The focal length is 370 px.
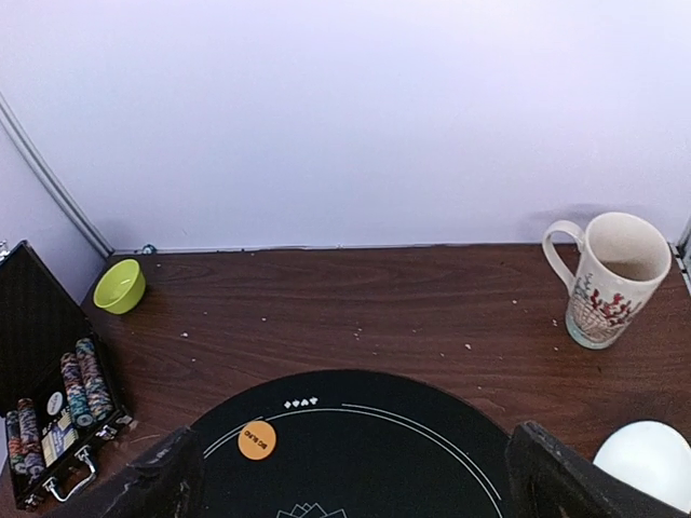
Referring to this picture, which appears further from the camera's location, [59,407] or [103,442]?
[59,407]

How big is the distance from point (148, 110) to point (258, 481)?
51.9 cm

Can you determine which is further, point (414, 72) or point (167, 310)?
point (167, 310)

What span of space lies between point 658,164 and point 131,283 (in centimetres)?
87.8

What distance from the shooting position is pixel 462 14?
29.8cm

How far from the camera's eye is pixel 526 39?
29.7 centimetres

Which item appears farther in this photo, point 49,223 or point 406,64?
point 49,223

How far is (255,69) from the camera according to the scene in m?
0.390

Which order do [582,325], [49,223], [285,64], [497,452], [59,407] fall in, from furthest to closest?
[49,223], [59,407], [285,64], [582,325], [497,452]

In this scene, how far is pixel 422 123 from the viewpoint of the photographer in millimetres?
402

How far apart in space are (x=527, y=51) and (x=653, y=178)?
245 millimetres

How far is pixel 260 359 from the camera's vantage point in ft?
1.517

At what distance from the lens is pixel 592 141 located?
1.163 ft

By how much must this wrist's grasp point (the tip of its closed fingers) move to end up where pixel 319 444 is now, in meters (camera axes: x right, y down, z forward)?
(-0.036, 0.151, 0.273)

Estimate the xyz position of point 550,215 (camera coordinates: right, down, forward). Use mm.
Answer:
(271, -55, 446)

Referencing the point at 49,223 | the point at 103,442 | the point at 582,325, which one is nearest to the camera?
the point at 582,325

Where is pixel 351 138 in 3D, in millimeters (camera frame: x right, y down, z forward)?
(1, -145, 438)

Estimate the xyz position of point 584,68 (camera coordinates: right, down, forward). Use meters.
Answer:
(0.247, -0.198, 0.298)

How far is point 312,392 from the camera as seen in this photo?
412mm

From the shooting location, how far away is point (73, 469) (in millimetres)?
378

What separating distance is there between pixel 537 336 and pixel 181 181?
0.569 meters

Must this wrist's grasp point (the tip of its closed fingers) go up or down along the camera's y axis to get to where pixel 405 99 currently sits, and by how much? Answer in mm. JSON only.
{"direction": "up", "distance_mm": 230}

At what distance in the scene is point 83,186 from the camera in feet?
2.042

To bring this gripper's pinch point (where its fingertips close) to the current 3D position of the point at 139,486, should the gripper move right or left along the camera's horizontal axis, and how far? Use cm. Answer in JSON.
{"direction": "left", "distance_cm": 4.8}

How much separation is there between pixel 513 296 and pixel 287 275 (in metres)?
0.327

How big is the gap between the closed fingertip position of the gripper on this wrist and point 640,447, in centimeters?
33.4

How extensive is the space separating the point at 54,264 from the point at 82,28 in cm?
53.6
